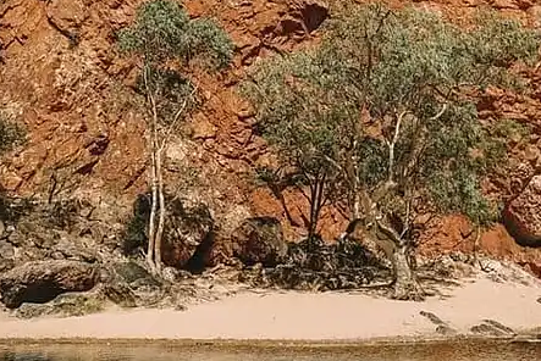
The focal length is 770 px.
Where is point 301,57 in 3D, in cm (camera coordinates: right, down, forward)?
(155, -616, 3850)

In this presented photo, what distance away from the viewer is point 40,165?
4959 centimetres

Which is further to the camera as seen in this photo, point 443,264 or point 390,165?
point 443,264

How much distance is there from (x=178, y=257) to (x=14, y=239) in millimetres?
7791

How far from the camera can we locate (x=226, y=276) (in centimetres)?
3681

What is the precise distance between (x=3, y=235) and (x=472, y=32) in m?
25.1

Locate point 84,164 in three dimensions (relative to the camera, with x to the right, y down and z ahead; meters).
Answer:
(-11.62, -1.09, 49.80)

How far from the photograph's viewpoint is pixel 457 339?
2586 centimetres

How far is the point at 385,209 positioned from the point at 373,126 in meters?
8.30

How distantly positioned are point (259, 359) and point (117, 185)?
2990 cm

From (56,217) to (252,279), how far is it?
13.9m

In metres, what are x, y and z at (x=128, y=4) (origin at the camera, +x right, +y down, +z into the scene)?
(-9.80, -12.32, 54.18)

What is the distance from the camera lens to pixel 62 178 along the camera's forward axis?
4902 centimetres

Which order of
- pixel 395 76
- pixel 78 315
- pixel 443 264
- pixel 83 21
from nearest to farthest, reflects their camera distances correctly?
pixel 78 315, pixel 395 76, pixel 443 264, pixel 83 21

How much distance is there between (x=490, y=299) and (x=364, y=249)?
887 cm

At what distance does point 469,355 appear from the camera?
71.4 ft

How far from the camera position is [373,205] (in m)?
37.1

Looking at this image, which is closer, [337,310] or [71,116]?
[337,310]

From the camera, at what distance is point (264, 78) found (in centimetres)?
3959

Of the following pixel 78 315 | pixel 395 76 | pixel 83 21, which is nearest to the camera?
pixel 78 315

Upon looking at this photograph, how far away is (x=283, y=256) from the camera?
38.9 metres

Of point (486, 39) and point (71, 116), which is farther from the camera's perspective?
point (71, 116)

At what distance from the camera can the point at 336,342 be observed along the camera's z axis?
24.4 m
